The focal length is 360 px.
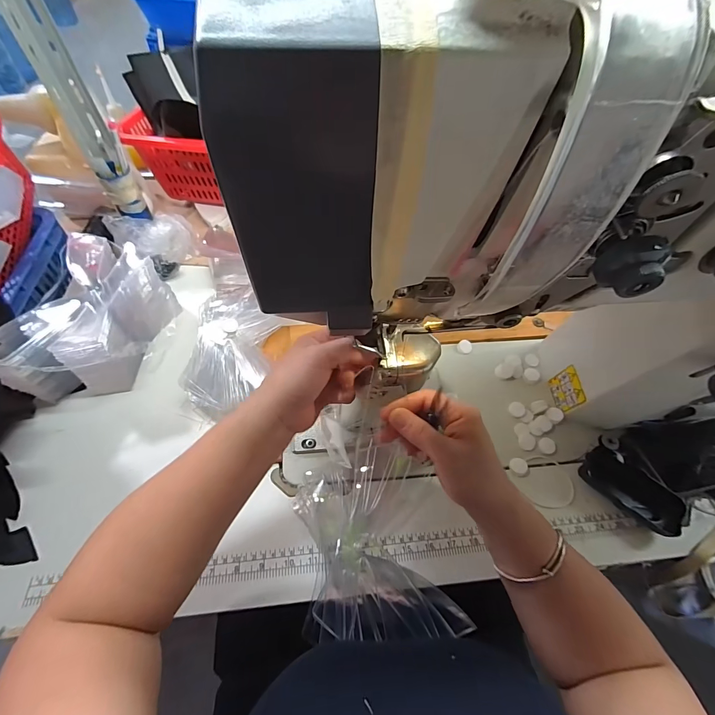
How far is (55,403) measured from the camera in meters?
0.47

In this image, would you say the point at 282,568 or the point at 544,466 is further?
the point at 544,466

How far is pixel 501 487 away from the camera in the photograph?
0.953ft

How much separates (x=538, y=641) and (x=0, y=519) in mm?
552

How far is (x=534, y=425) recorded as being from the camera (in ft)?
1.56

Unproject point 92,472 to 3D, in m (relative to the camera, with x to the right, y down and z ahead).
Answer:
(-0.315, 0.137, 0.430)

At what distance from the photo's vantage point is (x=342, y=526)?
0.39 metres

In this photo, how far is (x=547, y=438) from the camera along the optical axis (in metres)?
0.47

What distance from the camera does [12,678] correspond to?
21.9 centimetres

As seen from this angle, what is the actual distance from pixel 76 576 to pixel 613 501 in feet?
1.75

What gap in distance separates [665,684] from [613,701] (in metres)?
0.05

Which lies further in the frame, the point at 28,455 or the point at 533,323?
the point at 533,323

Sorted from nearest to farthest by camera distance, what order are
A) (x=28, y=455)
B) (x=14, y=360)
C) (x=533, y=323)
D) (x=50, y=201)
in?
(x=14, y=360) < (x=28, y=455) < (x=533, y=323) < (x=50, y=201)

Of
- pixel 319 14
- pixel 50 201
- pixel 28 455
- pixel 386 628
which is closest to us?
pixel 319 14

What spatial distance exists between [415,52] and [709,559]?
1.858ft

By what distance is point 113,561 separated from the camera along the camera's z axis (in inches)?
9.89

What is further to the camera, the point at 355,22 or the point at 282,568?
the point at 282,568

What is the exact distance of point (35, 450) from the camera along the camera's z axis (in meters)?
0.44

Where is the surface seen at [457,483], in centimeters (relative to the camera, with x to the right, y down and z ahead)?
(7.9, 10.0, 28.8)

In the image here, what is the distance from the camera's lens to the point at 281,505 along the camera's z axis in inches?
16.40

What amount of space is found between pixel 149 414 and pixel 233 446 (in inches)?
10.66

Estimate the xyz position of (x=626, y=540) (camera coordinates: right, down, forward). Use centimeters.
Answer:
(30.7, 21.0, 41.4)

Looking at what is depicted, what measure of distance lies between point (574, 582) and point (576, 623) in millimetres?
33
